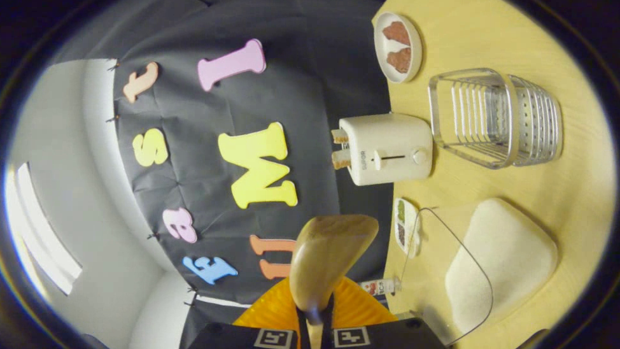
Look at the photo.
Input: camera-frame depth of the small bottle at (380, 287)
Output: ~53.5 cm
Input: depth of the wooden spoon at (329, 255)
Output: ~8.3 cm
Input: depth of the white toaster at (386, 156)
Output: ~34.1 cm
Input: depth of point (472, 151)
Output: ~23.2 cm
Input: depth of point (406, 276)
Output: ~50.9 cm
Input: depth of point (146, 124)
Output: ~78.6 cm
